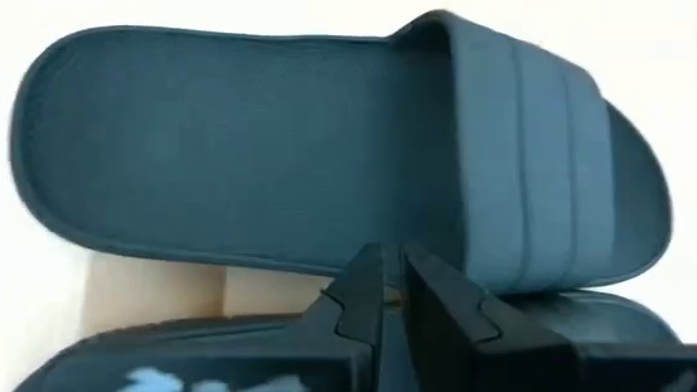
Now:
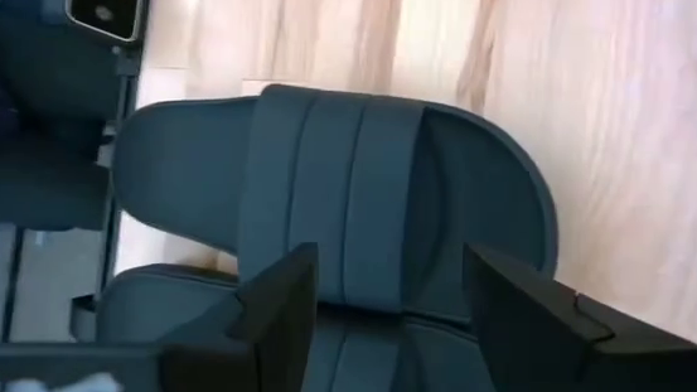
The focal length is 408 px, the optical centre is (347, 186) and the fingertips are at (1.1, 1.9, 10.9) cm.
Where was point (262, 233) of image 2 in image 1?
[499, 210]
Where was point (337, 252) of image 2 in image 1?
[568, 221]
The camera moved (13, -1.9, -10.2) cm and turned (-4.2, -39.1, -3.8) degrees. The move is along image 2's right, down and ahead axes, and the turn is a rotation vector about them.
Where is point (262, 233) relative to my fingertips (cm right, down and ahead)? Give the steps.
Match in image 1: (499, 210)
Lens distortion: small
Without the rotation = (499, 210) rotated by (4.2, 39.1, 3.8) degrees = (1034, 219)
Shift in x = 1034 - 262 = 772 px
Pixels from centre = 1034 - 347 = 687 px
Depth = (focal length × move right - pixels from centre × move ahead) / shift = (408 × 13 - 687 × (-10.2)) / 772 = (5304 - (-7007.4)) / 772 = 12311.4 / 772 = 15.9 cm
Right of the camera = (x - centre x) × depth / focal length = (262 - 347) × 15.9 / 408 = -3.3 cm
Down from the camera = (y - centre y) × depth / focal length = (233 - 186) × 15.9 / 408 = 1.8 cm
From the fingertips = (right, down, depth) - fingertips = (-3.3, 1.8, 15.9) - (1.1, 1.9, 10.9) = (-4.4, -0.1, 5.0) cm
Is that point where the fingertips would close? no
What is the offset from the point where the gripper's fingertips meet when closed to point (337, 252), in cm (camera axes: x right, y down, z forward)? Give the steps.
Match in image 1: (568, 221)
Lens distortion: small
Without the rotation = (568, 221) rotated by (4.2, 39.1, 3.8) degrees = (1315, 265)
Shift in x = 1315 - 337 = 978 px
Pixels from centre = 1315 - 347 = 968 px
Depth = (focal length × move right - pixels from centre × move ahead) / shift = (408 × 13 - 968 × (-10.2)) / 978 = (5304 - (-9873.6)) / 978 = 15177.6 / 978 = 15.5 cm
Right of the camera = (x - centre x) × depth / focal length = (337 - 347) × 15.5 / 408 = -0.4 cm
Down from the camera = (y - centre y) × depth / focal length = (252 - 186) × 15.5 / 408 = 2.5 cm
From the fingertips = (right, down, depth) - fingertips = (-0.4, 2.5, 15.5) - (1.1, 1.9, 10.9) = (-1.5, 0.6, 4.6) cm
Is that point where the fingertips would close? no
